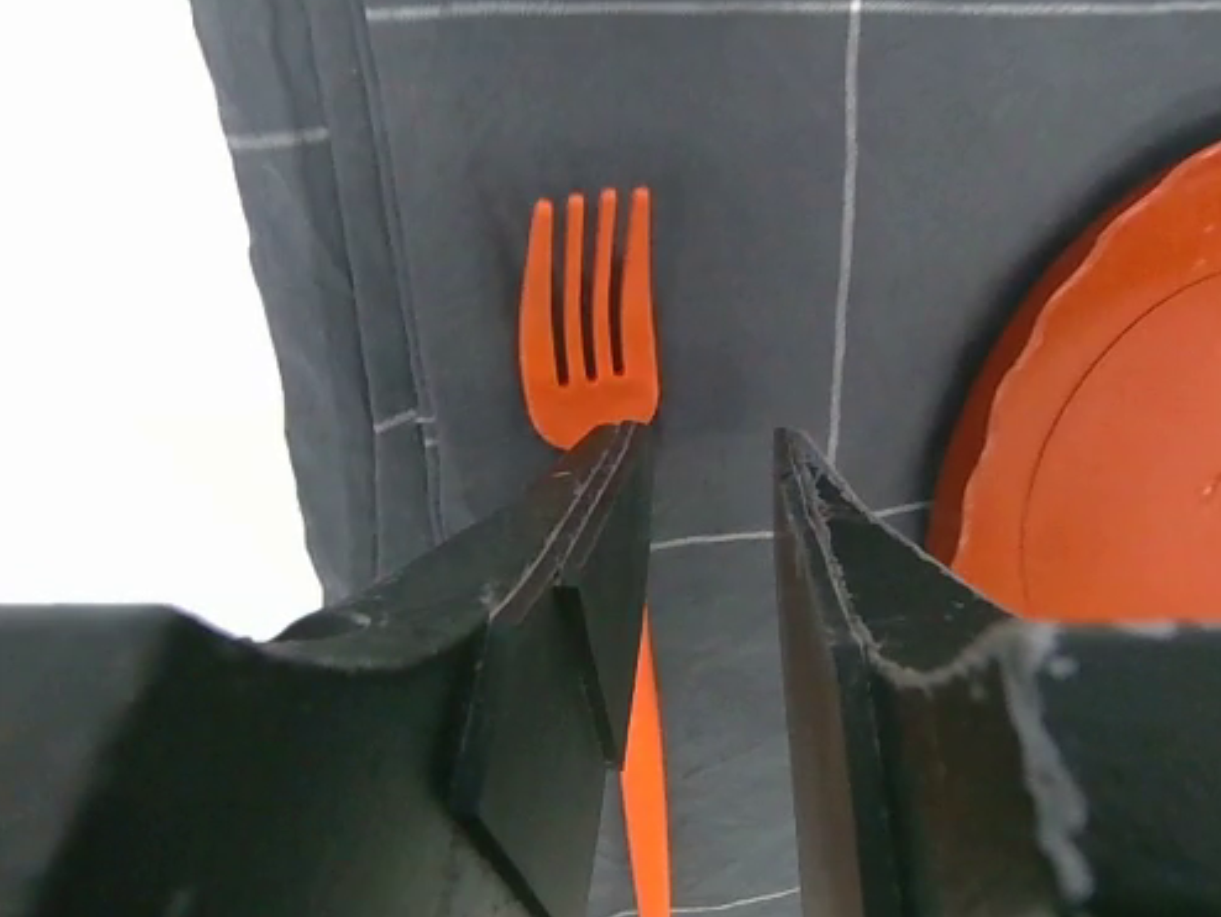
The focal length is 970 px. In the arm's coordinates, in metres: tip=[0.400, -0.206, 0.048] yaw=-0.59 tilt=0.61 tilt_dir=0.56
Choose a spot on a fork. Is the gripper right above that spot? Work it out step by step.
Fork: pixel (582, 389)
Spot straight below the gripper: (676, 384)
Error right in the picture ≈ -0.017 m
Error up in the picture ≈ 0.002 m
Picture right, in the arm's axes = (cos(yaw), sin(yaw)) = (cos(-0.59), sin(-0.59)) = (0.831, -0.556)
Picture up, in the arm's axes = (-sin(yaw), cos(yaw)) = (0.556, 0.831)
Move = error right × picture right + error up × picture up = -0.017 × (0.831, -0.556) + 0.002 × (0.556, 0.831) = (-0.013, 0.011) m
Target = tip + move = (0.400, -0.206) + (-0.013, 0.011) = (0.387, -0.195) m
Distance to move = √((-0.013)² + 0.011²) = 0.017 m
Lined up (within 0.02 m)? 0.017 < 0.02, so yes
